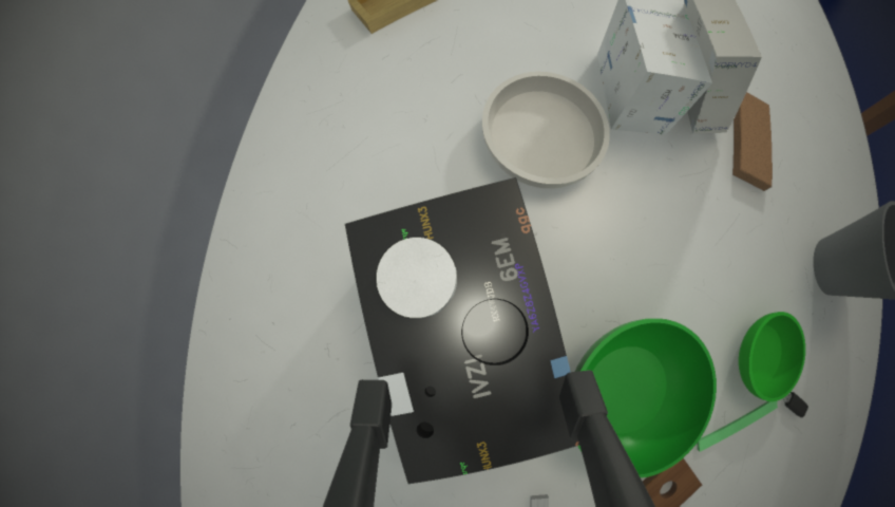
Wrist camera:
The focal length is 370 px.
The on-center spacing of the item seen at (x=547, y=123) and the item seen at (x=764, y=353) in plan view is 0.241 m.
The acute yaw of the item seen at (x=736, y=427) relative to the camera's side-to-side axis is 14°.
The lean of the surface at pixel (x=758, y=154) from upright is 90°.
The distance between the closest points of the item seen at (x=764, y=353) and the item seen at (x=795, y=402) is 0.017 m.
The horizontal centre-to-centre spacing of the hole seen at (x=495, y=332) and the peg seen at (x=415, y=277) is 0.042 m.
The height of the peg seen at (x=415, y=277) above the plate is 0.009 m.
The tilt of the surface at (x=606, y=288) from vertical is 90°.
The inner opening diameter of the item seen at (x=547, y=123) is 0.080 m.
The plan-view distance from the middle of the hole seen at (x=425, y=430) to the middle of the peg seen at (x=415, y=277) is 0.070 m.
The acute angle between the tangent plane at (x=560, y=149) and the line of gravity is 90°.
